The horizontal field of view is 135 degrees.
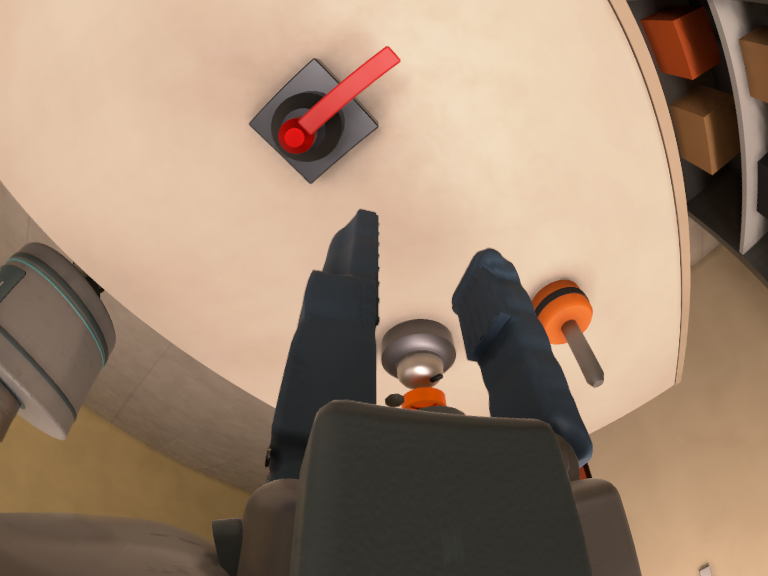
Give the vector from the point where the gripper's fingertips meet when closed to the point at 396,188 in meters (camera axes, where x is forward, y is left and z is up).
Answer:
(0.202, -0.020, 0.091)

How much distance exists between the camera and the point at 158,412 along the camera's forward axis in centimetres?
221.6

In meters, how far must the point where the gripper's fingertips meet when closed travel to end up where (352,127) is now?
0.19

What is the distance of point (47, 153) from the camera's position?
0.27 metres

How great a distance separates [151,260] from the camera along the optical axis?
0.40 meters

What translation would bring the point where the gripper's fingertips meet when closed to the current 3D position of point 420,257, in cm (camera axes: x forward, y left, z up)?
(26.0, -5.2, 1.8)

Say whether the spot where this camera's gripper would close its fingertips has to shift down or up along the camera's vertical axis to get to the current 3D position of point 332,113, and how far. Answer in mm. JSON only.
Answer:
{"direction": "up", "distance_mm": 110}

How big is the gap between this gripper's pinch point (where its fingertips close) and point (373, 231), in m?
0.03

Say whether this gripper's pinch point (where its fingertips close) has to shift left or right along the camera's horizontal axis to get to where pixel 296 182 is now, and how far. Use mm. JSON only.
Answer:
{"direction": "left", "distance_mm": 92}

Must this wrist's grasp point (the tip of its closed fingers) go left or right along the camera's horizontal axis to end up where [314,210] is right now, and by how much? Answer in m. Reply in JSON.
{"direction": "left", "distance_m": 0.075}

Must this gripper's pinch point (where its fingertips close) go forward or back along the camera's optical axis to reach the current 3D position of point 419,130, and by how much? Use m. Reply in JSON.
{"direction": "forward", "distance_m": 0.161}

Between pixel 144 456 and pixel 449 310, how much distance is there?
4123 millimetres

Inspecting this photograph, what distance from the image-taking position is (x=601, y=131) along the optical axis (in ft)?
0.97

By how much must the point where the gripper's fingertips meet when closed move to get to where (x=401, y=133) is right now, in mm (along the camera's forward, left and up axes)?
(163, -24, 140)

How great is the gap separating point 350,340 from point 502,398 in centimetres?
6.1

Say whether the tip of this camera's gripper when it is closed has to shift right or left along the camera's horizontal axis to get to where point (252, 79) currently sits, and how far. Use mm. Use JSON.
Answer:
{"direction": "left", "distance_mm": 129}

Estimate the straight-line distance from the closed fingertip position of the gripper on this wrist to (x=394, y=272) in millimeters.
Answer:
274

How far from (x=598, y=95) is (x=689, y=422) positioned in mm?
1597

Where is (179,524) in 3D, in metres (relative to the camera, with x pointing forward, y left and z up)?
(2.521, 2.366, -2.736)

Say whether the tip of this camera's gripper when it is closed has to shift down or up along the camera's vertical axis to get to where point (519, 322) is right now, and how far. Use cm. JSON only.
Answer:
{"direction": "down", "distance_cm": 3.3}
